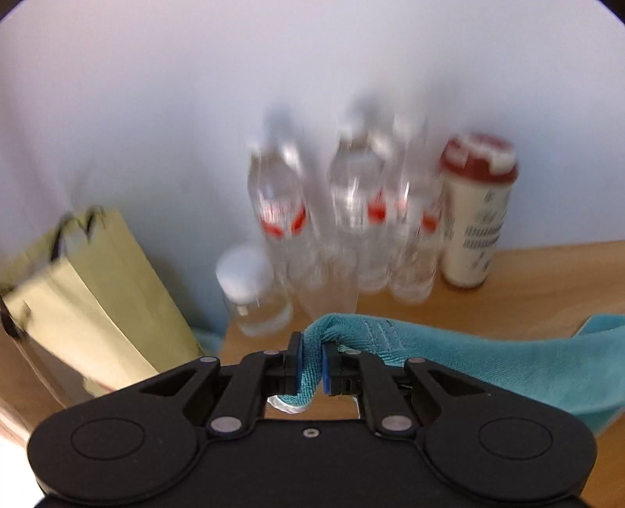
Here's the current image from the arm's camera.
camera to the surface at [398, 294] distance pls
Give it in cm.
37.5
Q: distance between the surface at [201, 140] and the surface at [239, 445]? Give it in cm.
36.8
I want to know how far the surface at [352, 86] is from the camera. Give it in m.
0.275
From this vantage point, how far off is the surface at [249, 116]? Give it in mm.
308
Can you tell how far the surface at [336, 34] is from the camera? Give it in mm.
235
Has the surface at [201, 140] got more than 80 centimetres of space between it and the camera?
No
